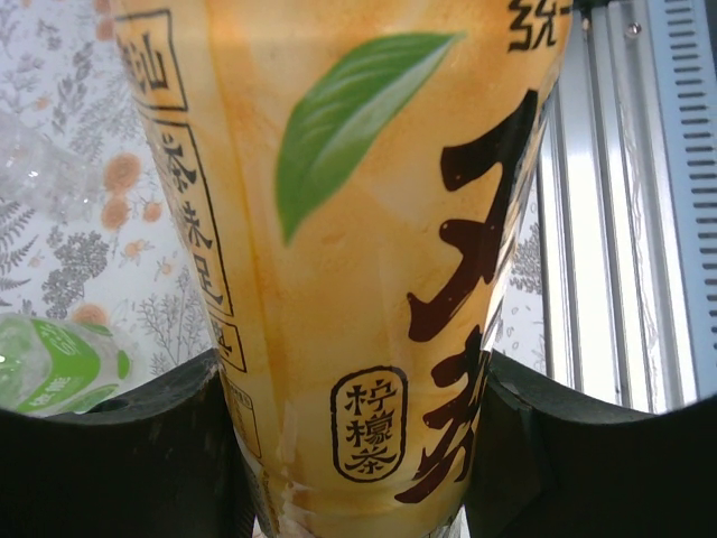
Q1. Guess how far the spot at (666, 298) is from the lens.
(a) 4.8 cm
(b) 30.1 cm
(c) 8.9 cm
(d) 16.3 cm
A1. b

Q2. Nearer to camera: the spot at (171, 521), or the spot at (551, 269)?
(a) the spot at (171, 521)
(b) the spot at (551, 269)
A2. a

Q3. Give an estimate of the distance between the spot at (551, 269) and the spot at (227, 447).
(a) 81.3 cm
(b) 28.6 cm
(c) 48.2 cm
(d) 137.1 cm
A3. b

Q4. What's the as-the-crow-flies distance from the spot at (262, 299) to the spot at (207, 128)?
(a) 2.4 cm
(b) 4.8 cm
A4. a

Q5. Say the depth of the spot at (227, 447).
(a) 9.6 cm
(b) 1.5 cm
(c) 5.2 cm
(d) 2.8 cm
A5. a

